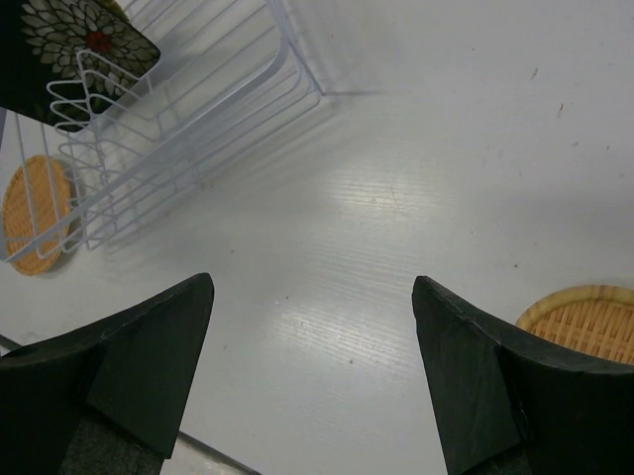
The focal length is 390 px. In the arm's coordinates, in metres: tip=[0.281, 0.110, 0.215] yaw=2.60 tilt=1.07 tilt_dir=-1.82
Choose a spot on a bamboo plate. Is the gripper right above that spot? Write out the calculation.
Bamboo plate: at (588, 319)
Going straight down, the gripper lands at: (431, 285)
Error right in the image ≈ 0.108 m
Error up in the image ≈ -0.022 m
Image right, in the arm's axes = (cos(yaw), sin(yaw)) = (cos(2.60), sin(2.60)) = (-0.857, 0.516)
Image up, in the arm's axes = (-sin(yaw), cos(yaw)) = (-0.516, -0.857)
Move = error right × image right + error up × image up = 0.108 × (-0.857, 0.516) + (-0.022) × (-0.516, -0.857) = (-0.081, 0.075) m
Goal = tip + move = (0.281, 0.110) + (-0.081, 0.075) = (0.200, 0.185) m
Distance to move = √((-0.081)² + 0.075²) = 0.110 m
Lined up (within 0.02 m)? 0.110 ≥ 0.02, so no
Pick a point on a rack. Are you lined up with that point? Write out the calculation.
Rack: at (232, 79)
Going straight down, the gripper lands at: (431, 285)
Error right in the image ≈ -0.211 m
Error up in the image ≈ 0.229 m
Image right, in the arm's axes = (cos(yaw), sin(yaw)) = (cos(2.60), sin(2.60)) = (-0.857, 0.516)
Image up, in the arm's axes = (-sin(yaw), cos(yaw)) = (-0.516, -0.857)
Move = error right × image right + error up × image up = -0.211 × (-0.857, 0.516) + 0.229 × (-0.516, -0.857) = (0.063, -0.305) m
Goal = tip + move = (0.281, 0.110) + (0.063, -0.305) = (0.344, -0.195) m
Distance to move = √(0.063² + (-0.305)²) = 0.311 m
Lined up (within 0.02 m)? 0.311 ≥ 0.02, so no
